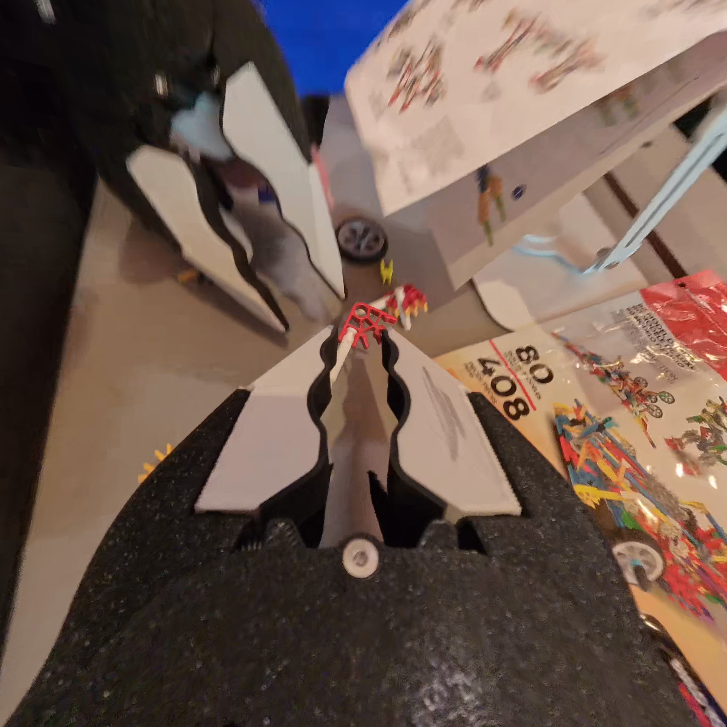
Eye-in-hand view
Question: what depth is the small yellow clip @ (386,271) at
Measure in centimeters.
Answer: About 24.5 cm from the camera.

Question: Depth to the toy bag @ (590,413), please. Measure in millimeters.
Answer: It's roughly 216 mm from the lens.

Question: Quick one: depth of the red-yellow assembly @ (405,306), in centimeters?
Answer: Estimated at 21.0 cm.

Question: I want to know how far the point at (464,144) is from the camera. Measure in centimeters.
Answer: I'd estimate 12.2 cm.

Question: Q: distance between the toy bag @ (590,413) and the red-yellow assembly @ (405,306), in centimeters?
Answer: That's roughly 15.1 cm.

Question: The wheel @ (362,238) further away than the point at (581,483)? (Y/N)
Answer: Y

